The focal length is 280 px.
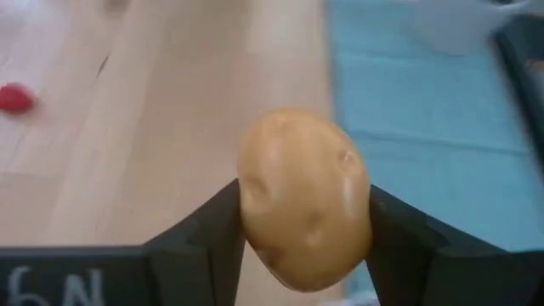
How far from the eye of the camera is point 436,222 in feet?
0.229

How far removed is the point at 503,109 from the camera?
330mm

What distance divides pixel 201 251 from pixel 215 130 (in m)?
0.217

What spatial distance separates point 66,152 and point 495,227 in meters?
0.408

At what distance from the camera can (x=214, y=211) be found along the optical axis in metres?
0.078

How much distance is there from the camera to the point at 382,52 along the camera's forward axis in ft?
1.109

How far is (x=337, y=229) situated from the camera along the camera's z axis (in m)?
0.079

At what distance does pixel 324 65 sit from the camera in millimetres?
321

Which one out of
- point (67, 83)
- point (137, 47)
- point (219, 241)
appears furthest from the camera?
point (137, 47)

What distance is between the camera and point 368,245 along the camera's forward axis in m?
0.085

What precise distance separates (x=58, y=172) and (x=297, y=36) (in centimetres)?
28.1

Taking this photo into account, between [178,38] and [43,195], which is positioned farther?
[178,38]

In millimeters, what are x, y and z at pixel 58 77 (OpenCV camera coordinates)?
(-208, -72, 268)

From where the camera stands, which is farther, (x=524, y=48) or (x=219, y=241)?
(x=524, y=48)

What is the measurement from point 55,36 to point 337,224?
348 mm

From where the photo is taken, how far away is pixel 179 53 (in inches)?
11.78

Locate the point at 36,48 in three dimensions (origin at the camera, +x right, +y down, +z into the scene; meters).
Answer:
(-0.236, -0.104, 0.277)

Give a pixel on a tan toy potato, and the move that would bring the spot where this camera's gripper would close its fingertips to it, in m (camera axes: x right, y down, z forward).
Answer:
[304, 197], offset (-0.001, -0.005, -0.030)
